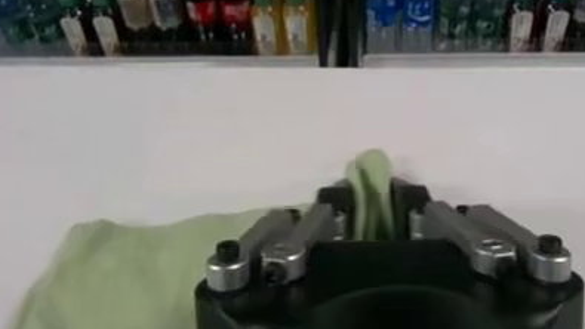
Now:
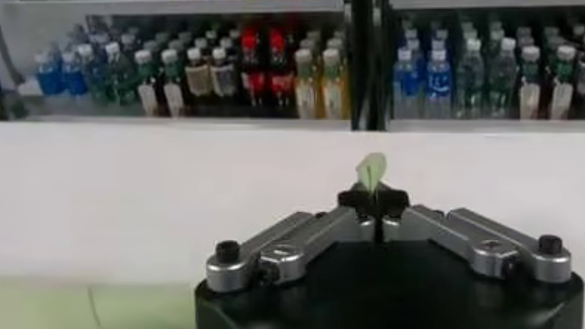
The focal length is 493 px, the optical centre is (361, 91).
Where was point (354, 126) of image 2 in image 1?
[322, 63]
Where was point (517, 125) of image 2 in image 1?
[506, 58]
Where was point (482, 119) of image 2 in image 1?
[466, 52]
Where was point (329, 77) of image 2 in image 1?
[292, 5]
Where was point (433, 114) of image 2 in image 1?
[411, 47]
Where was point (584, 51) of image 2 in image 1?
out of view
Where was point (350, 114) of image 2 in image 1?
[316, 49]
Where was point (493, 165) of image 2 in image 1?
[567, 115]
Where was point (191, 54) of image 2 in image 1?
out of view
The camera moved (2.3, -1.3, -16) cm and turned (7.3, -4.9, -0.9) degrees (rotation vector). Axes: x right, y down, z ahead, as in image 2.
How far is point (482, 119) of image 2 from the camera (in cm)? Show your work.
In image 1: (466, 52)
Lens distortion: small
With the camera's turn undone = (466, 52) rotated by (-7.3, 4.9, 0.9) degrees = (511, 117)
Disparity in x = 511 - 482 = 29 px
Pixels from centre = 511 - 361 = 150 px
Depth = (focal length × move right - pixels from centre × move ahead) / disparity = (493 × 2.3 - 150 × (-16)) / 29 = (1133.9 - (-2400)) / 29 = 3533.9 / 29 = 121.9 cm
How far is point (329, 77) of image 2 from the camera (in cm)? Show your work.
In image 1: (292, 5)
Lens distortion: small
With the camera's turn undone = (292, 5) rotated by (-7.3, 4.9, 0.9) degrees = (336, 68)
Disparity in y = 68 - 77 = -9 px, too small to triangulate
Estimated depth ≈ 123.5 cm
